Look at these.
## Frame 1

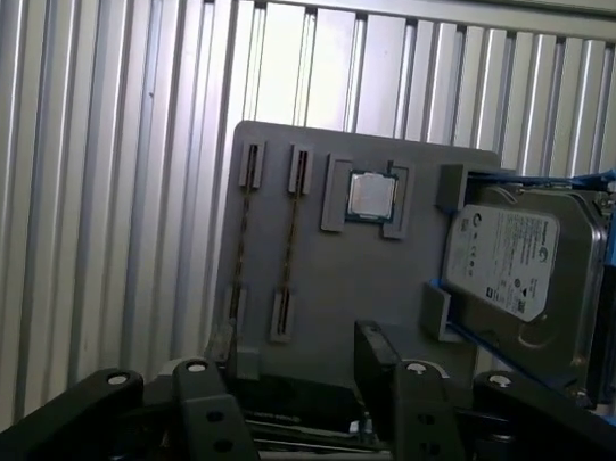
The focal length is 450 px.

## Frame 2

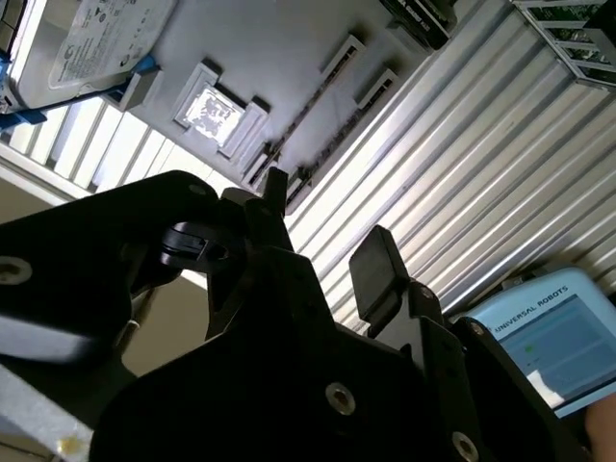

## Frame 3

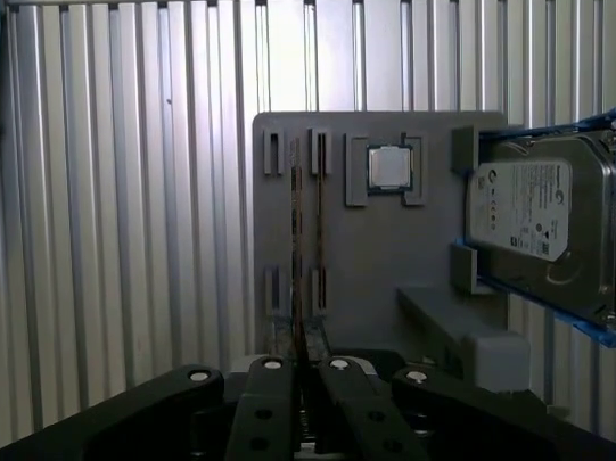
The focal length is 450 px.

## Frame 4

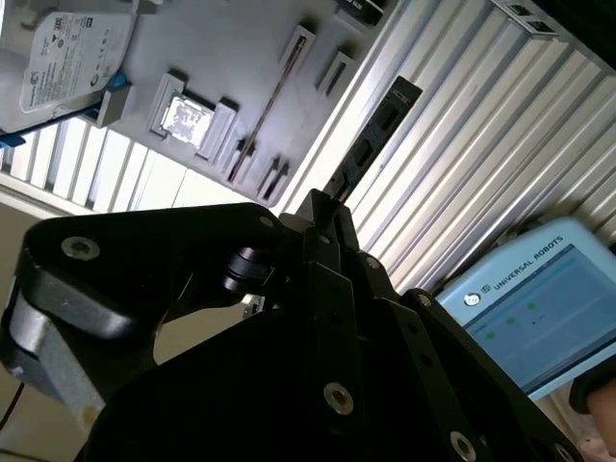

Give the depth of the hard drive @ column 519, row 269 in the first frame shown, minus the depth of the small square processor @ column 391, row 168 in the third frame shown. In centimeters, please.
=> -9.8 centimetres
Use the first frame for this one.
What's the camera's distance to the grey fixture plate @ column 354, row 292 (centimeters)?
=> about 34.7 centimetres
